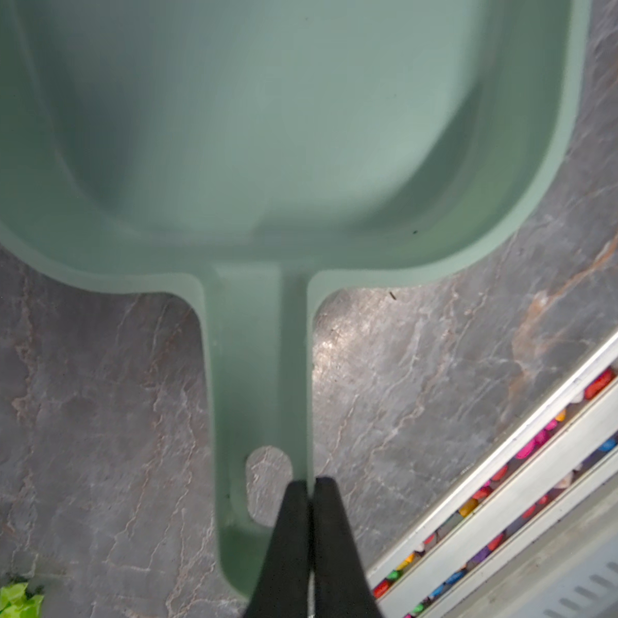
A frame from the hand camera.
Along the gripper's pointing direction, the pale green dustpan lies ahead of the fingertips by 1.9in.
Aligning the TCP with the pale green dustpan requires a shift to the left.
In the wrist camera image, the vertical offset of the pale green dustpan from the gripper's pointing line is 3.1in up.
